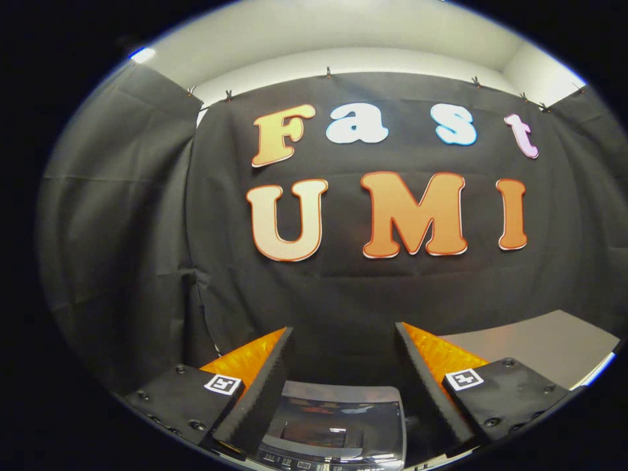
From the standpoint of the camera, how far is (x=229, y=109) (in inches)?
35.94

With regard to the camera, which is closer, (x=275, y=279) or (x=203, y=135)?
(x=275, y=279)

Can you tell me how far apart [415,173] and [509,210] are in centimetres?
40.8

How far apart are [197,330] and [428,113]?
1435 millimetres

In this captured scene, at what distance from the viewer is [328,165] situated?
73.8 centimetres

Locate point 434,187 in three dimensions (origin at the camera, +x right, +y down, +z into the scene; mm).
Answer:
(397, -192, 625)

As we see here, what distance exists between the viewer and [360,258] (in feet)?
2.222

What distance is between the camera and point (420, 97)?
0.677 metres

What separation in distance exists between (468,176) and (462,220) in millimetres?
195

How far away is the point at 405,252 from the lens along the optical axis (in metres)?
0.638

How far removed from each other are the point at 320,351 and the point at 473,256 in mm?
691

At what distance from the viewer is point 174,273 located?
75.7 cm

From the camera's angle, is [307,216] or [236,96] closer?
[307,216]

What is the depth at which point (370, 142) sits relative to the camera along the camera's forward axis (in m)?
0.712

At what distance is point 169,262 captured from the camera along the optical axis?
75.4 centimetres

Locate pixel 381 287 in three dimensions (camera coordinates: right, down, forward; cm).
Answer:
(21.6, 19.5, 65.5)

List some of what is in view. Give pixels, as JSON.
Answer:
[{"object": "washing machine", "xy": [338, 425]}]

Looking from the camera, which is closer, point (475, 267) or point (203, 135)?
point (475, 267)
